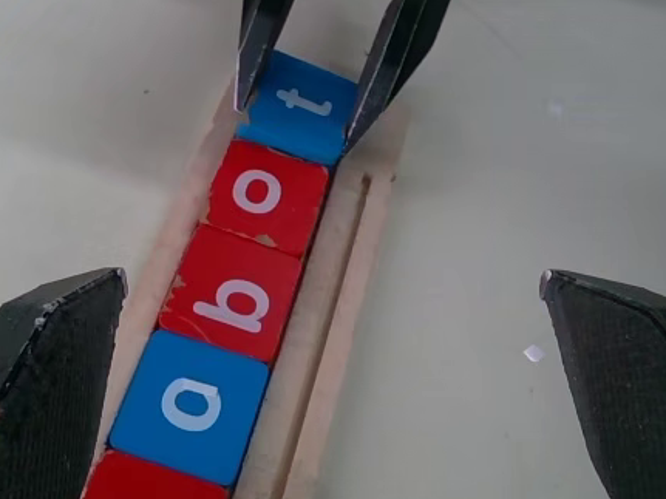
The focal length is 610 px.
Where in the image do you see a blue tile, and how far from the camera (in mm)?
(189, 408), 141 mm
